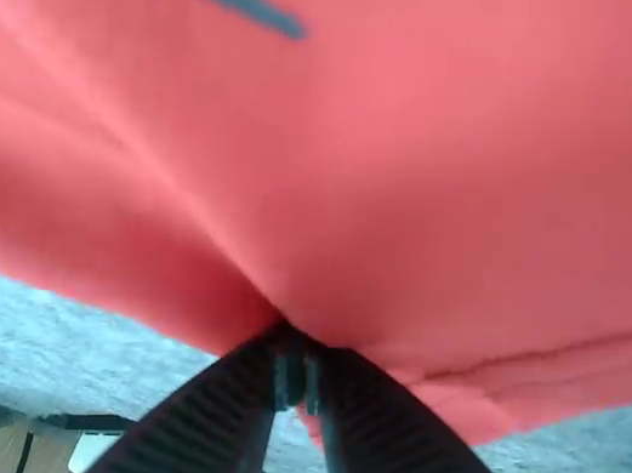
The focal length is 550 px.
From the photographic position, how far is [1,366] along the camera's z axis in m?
0.210

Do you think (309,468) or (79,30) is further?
(309,468)

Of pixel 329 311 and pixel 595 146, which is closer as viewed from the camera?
pixel 595 146

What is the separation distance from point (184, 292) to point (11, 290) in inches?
2.13

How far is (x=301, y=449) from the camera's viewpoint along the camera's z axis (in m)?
0.197

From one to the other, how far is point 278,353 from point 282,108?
5.7 cm

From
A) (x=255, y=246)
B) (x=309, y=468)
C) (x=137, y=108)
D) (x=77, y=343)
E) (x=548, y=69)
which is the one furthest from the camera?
(x=309, y=468)

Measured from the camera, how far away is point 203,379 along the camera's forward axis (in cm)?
10.6

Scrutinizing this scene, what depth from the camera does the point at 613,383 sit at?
111mm

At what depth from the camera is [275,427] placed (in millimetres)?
185

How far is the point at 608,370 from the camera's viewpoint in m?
0.108

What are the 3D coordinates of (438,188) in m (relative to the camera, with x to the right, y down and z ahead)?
(0.019, -0.008, 0.085)

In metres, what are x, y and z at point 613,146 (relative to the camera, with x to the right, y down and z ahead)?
(0.039, -0.012, 0.071)

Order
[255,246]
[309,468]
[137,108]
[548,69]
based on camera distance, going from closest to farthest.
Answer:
1. [548,69]
2. [137,108]
3. [255,246]
4. [309,468]

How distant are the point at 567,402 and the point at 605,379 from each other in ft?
0.043

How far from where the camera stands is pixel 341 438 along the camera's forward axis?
0.094 metres

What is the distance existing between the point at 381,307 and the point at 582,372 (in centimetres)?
4.4

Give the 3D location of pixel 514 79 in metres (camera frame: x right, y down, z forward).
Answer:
(0.025, -0.019, 0.067)

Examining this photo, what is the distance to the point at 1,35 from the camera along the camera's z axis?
8.3 centimetres

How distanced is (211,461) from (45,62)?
67 millimetres

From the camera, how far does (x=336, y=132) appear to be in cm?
8.2

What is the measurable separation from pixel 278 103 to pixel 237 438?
5.6cm

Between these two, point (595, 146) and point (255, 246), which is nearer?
point (595, 146)
